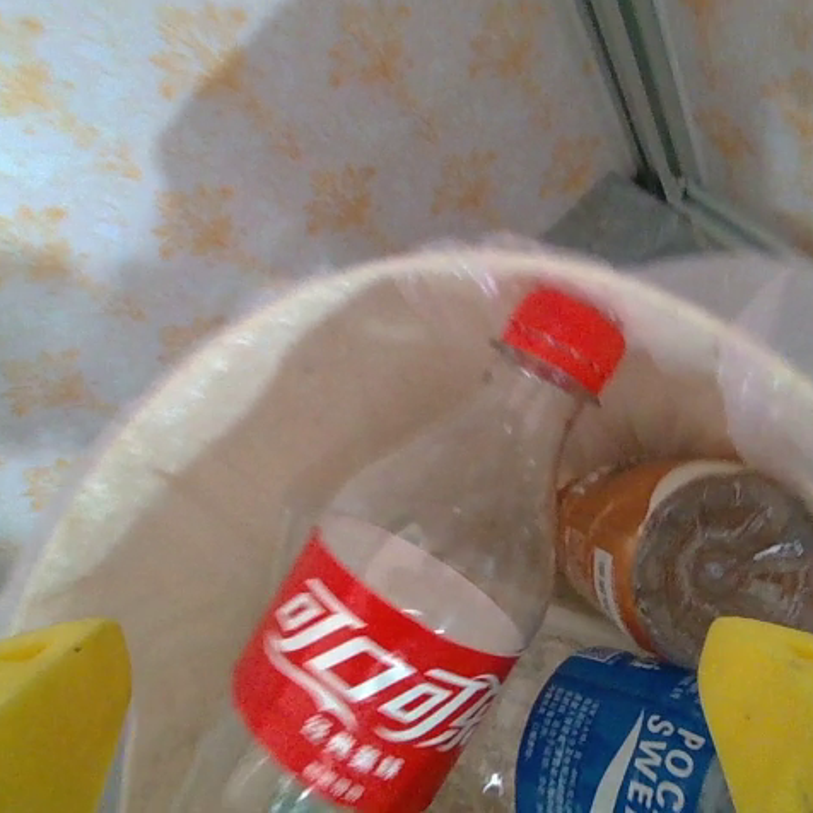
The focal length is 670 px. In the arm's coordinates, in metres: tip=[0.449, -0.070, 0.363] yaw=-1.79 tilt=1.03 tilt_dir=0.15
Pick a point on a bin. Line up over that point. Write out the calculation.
Bin: at (178, 523)
Going straight down, the gripper lands at: (610, 687)
Offset right in the image ≈ -0.151 m
Offset up in the image ≈ 0.062 m
Image right, in the arm's axes = (cos(yaw), sin(yaw)) = (cos(-1.79), sin(-1.79)) = (-0.217, -0.976)
Image up, in the arm's axes = (-sin(yaw), cos(yaw)) = (0.976, -0.217)
Move = offset right × image right + offset up × image up = -0.151 × (-0.217, -0.976) + 0.062 × (0.976, -0.217) = (0.093, 0.134) m
Target = tip + move = (0.449, -0.070) + (0.093, 0.134) = (0.542, 0.064) m
Distance to move = √(0.093² + 0.134²) = 0.163 m
Lined up before moving (within 0.02 m)? 0.163 ≥ 0.02, so no
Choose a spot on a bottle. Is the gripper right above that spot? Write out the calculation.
Bottle: at (410, 603)
Going straight down, the gripper lands at: (610, 687)
Offset right in the image ≈ -0.029 m
Offset up in the image ≈ 0.016 m
Image right, in the arm's axes = (cos(yaw), sin(yaw)) = (cos(-1.79), sin(-1.79)) = (-0.217, -0.976)
Image up, in the arm's axes = (-sin(yaw), cos(yaw)) = (0.976, -0.217)
Move = offset right × image right + offset up × image up = -0.029 × (-0.217, -0.976) + 0.016 × (0.976, -0.217) = (0.022, 0.025) m
Target = tip + move = (0.449, -0.070) + (0.022, 0.025) = (0.471, -0.045) m
Distance to move = √(0.022² + 0.025²) = 0.033 m
Lined up (within 0.02 m)? 0.033 ≥ 0.02, so no
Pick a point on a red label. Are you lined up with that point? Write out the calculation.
Red label: at (361, 701)
Going straight down, the gripper lands at: (610, 687)
Offset right in the image ≈ -0.043 m
Offset up in the image ≈ -0.003 m
Image right, in the arm's axes = (cos(yaw), sin(yaw)) = (cos(-1.79), sin(-1.79)) = (-0.217, -0.976)
Image up, in the arm's axes = (-sin(yaw), cos(yaw)) = (0.976, -0.217)
Move = offset right × image right + offset up × image up = -0.043 × (-0.217, -0.976) + (-0.003) × (0.976, -0.217) = (0.006, 0.043) m
Target = tip + move = (0.449, -0.070) + (0.006, 0.043) = (0.455, -0.027) m
Distance to move = √(0.006² + 0.043²) = 0.043 m
Lined up (within 0.02 m)? 0.043 ≥ 0.02, so no
